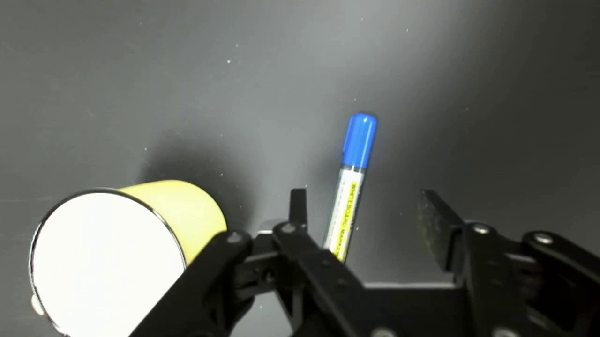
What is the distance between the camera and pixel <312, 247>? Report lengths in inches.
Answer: 4.2
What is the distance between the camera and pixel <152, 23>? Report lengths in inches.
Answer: 10.3
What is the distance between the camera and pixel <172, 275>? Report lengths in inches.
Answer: 7.2
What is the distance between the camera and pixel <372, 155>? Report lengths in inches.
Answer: 9.9
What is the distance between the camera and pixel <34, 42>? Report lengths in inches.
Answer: 10.9
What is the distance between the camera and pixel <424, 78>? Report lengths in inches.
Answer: 9.5
